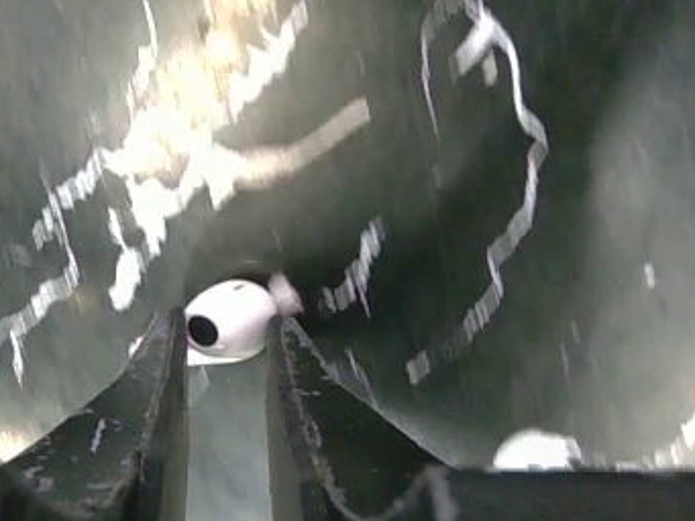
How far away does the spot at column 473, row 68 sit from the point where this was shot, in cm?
13.7 centimeters

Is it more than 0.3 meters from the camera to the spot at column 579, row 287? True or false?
false

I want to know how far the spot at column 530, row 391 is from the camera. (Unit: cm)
15.2 centimeters

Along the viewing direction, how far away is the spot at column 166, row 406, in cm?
11.1 centimeters

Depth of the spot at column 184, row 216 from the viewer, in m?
0.153 meters

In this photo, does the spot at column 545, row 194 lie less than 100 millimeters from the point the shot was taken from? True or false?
false

